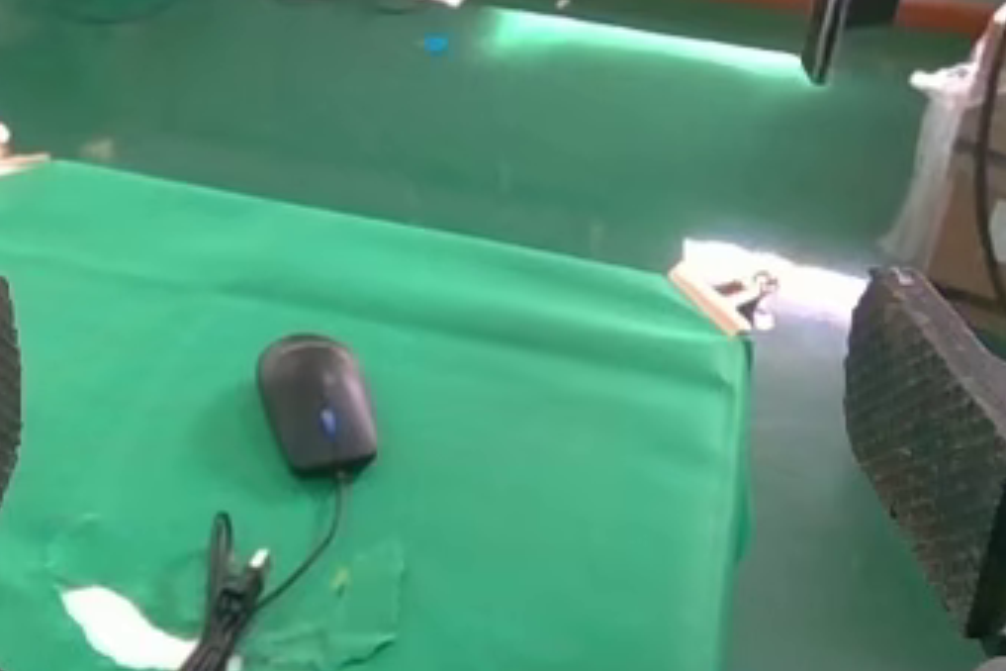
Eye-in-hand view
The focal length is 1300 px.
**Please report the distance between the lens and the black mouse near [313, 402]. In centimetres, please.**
73.2 cm.

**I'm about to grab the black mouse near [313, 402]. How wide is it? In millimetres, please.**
60 mm.

